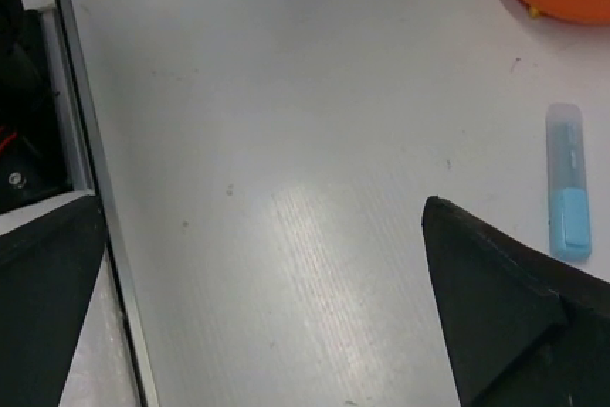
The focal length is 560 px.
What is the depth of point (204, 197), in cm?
40.8
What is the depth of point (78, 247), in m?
0.132
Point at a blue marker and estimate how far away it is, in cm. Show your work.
Location: (569, 203)
Edges: (549, 183), (584, 182)
Span in pixels = sqrt((584 - 549)**2 + (183 - 182)**2) = 35 px
Actual span ~ 2.2 cm
Distance from the camera = focal length * actual span / span in pixels = 560 * 2.2 / 35 = 35.2 cm
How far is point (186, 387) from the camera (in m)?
0.341
